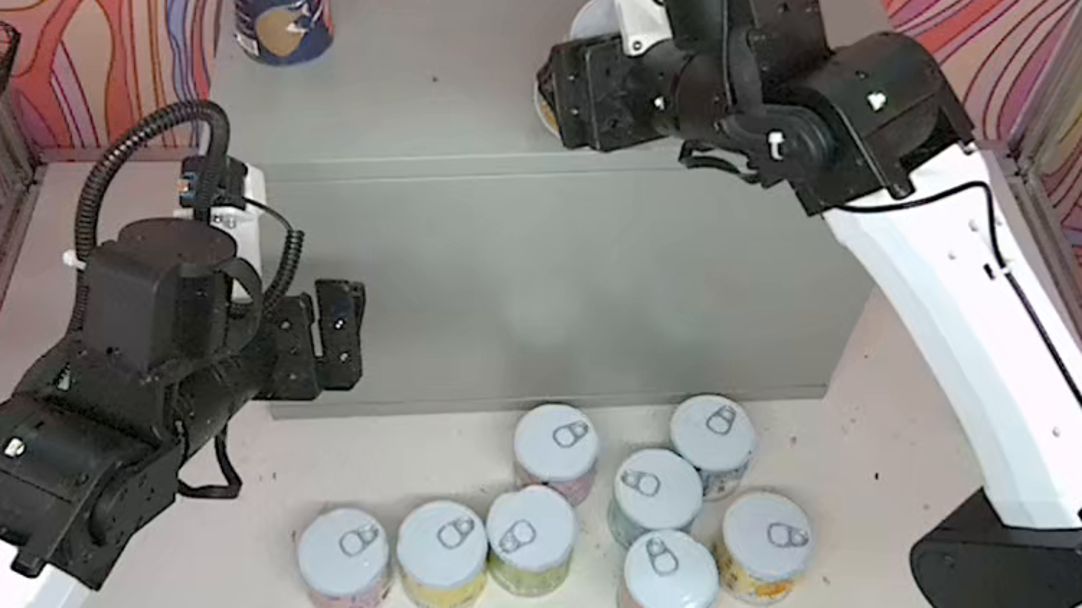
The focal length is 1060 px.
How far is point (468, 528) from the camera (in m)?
0.88
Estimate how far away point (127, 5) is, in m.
1.12
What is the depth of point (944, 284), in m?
0.49
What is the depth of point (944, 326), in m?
0.50
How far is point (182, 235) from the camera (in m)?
0.52
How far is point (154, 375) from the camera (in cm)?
49.0
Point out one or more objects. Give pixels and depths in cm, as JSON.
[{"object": "back left pink can", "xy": [556, 445], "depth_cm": 92.9}]
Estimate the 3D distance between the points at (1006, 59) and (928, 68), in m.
0.81
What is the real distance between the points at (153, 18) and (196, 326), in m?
0.72
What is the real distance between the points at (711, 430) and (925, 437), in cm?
22.8
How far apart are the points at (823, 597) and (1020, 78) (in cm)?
67.5
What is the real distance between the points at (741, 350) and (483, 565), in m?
0.36
